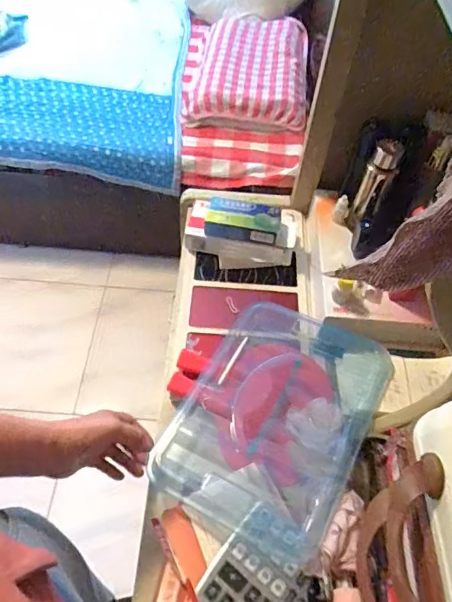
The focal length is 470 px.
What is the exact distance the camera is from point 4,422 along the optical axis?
18.16 inches

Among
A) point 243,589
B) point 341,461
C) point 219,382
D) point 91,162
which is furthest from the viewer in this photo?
point 91,162

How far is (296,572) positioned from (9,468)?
34.4 cm

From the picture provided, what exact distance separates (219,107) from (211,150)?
14.9cm

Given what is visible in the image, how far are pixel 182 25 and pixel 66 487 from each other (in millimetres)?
1765

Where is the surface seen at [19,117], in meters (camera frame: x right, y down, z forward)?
(-0.691, -0.613, 1.570)

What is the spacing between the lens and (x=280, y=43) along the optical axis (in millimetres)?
1693

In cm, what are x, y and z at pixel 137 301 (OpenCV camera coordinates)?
(-34.6, 0.1, 183.8)

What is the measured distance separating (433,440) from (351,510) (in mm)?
154

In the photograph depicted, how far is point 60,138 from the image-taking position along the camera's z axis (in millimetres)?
1506

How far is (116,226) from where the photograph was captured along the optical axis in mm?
1880

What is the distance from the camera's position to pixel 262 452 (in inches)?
24.34

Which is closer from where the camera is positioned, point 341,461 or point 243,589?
point 243,589

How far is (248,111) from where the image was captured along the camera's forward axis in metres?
1.506

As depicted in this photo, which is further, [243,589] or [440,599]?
[243,589]

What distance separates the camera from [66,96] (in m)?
1.619

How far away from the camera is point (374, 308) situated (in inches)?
29.35

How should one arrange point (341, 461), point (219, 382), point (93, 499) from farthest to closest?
point (93, 499)
point (219, 382)
point (341, 461)

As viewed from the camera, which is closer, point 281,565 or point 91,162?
point 281,565

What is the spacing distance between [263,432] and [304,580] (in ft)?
0.576

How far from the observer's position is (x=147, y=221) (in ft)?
6.153

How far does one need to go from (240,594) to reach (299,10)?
2.163 metres

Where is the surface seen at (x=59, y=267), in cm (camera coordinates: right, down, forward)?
(-65.9, -13.3, 185.5)
